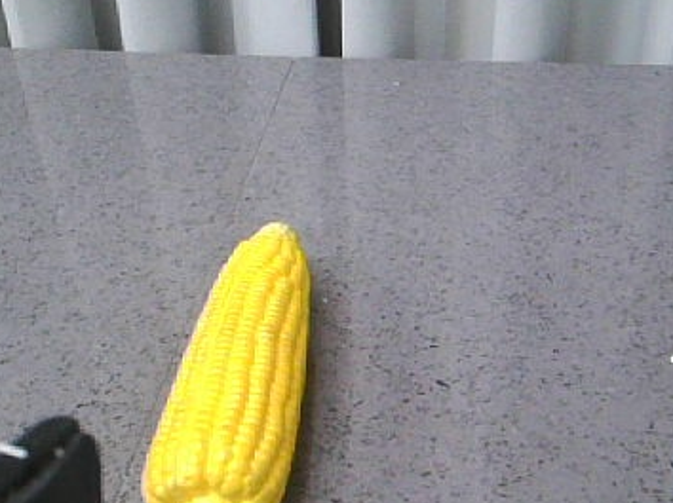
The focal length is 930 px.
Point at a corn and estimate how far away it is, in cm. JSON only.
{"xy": [217, 469], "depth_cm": 31.9}
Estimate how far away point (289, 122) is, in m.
0.631
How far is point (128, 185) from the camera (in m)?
0.561
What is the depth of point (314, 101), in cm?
66.0
